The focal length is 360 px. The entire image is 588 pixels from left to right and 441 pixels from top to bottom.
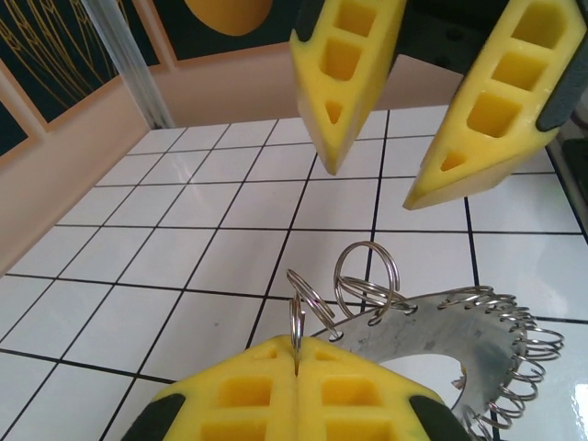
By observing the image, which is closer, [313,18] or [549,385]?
[313,18]

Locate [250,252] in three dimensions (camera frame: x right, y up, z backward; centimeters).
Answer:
(-4.9, -3.5, -43.0)

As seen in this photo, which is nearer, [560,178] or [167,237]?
[560,178]

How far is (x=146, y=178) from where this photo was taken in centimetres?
62.2

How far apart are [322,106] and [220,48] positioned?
684 mm

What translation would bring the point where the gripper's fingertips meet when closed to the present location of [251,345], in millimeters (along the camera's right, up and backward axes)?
(-39, -80, -243)

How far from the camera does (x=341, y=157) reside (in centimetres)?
11.2

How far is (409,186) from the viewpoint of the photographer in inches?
17.87

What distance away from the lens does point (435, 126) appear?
540 mm

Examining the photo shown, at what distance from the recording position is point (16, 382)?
0.364 m

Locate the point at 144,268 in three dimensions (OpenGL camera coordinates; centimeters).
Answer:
(-18.3, -5.7, -44.9)

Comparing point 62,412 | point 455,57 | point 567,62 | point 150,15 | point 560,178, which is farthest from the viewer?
point 150,15

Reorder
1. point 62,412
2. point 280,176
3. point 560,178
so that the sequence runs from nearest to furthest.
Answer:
1. point 62,412
2. point 560,178
3. point 280,176

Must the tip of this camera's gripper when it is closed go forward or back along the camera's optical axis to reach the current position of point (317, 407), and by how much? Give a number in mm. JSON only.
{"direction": "back", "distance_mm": 33}

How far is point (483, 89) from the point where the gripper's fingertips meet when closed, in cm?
8.4

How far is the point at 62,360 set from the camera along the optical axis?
14.65 inches

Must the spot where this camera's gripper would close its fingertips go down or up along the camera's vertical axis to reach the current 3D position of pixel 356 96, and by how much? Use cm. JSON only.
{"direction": "up", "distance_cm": 6.9}

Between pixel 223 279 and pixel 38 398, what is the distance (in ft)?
0.676

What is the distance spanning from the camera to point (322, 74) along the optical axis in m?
0.103

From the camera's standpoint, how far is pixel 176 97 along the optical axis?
0.801 m

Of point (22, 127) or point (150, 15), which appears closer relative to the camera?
point (22, 127)

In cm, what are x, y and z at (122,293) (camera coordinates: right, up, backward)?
(-19.9, -8.3, -42.4)

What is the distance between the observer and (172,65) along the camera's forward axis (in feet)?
2.463

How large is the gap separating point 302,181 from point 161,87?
47.7 cm

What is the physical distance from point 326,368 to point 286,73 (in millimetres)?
700

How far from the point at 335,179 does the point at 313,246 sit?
126 mm

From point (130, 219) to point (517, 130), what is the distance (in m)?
0.538
